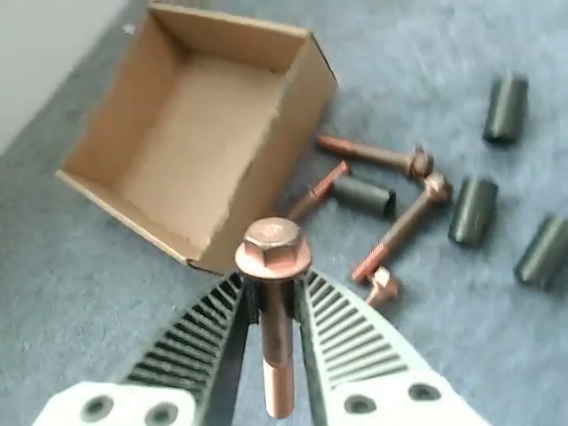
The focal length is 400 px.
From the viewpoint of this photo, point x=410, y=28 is 0.263 metres away.
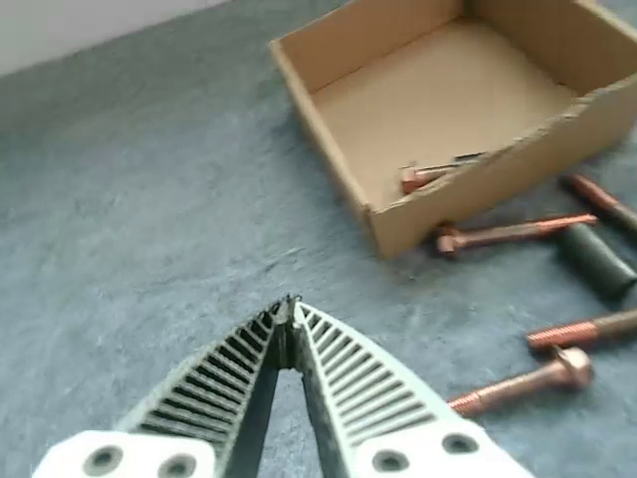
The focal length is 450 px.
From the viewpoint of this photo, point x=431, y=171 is 0.256 metres away.
